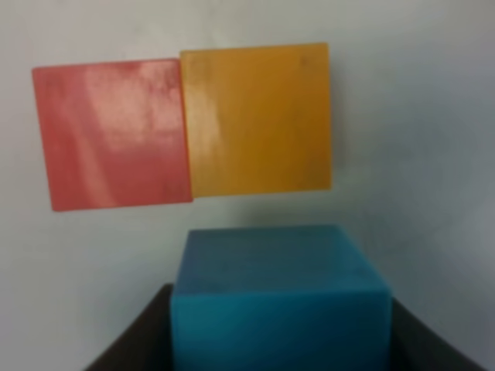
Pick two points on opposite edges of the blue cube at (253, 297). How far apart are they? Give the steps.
Physical span: about 4.8 cm
Opposite edges: (172, 297), (390, 297)
Span in the image = 390 - 172 = 218 px
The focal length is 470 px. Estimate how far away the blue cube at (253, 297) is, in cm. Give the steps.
Depth = focal length * physical span / span in the image = 470 * 4.8 / 218 = 10.3 cm
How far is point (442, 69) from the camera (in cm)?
16.9
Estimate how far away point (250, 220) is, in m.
0.177
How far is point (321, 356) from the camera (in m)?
0.105
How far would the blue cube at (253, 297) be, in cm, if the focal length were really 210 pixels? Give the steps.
Depth = focal length * physical span / span in the image = 210 * 4.8 / 218 = 4.6 cm
